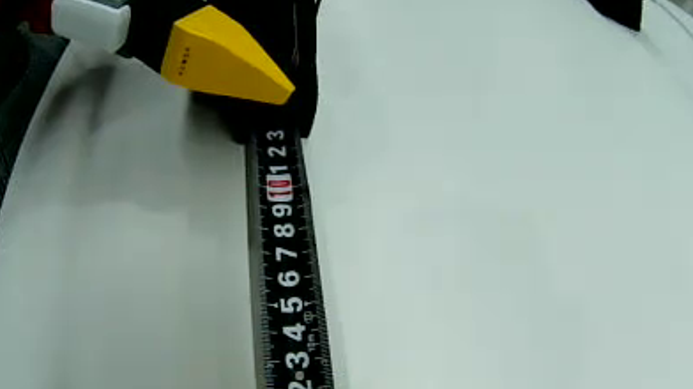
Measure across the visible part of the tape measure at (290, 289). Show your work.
Real size: about 2.2 cm
Edges: (253, 293), (320, 286)
Apparent size = sqrt((320 - 253)^2 + (293 - 286)^2) = 67 px
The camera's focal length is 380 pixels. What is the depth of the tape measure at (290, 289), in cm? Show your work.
Depth = focal length * real size / apparent size = 380 * 2.2 / 67 = 12.5 cm
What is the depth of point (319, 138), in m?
0.180
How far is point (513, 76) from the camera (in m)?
0.201
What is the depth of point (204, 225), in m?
0.162
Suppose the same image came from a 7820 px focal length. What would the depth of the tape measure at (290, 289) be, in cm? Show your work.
Depth = focal length * real size / apparent size = 7820 * 2.2 / 67 = 256.8 cm
